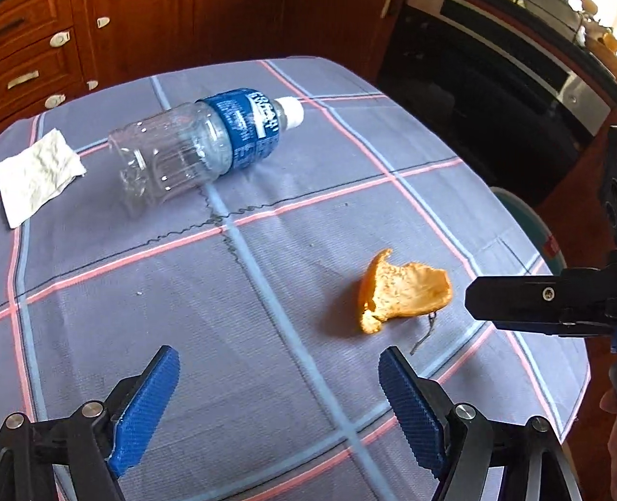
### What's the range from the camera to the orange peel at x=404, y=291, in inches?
7.5 in

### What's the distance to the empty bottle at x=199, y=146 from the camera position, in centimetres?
17.3 cm

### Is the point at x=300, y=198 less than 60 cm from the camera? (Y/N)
Y

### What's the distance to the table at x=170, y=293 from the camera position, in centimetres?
16.3 cm

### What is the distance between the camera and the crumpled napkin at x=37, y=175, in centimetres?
18.6 cm

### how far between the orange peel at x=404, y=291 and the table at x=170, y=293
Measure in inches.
5.9 in

